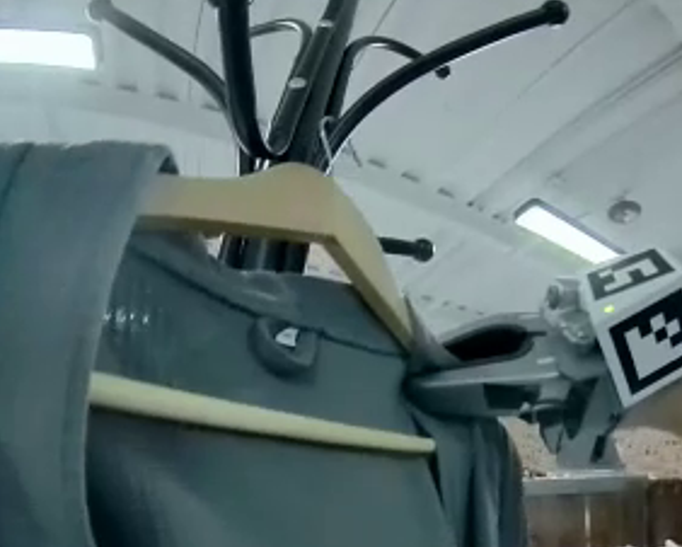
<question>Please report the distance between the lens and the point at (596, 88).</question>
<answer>1.49 m.</answer>
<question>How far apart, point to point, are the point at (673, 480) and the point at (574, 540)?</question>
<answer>0.70 m.</answer>
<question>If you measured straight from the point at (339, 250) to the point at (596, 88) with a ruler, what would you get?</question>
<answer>1.97 m.</answer>
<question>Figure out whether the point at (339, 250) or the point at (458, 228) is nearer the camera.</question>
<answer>The point at (339, 250).</answer>
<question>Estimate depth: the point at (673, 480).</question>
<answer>1.16 m.</answer>
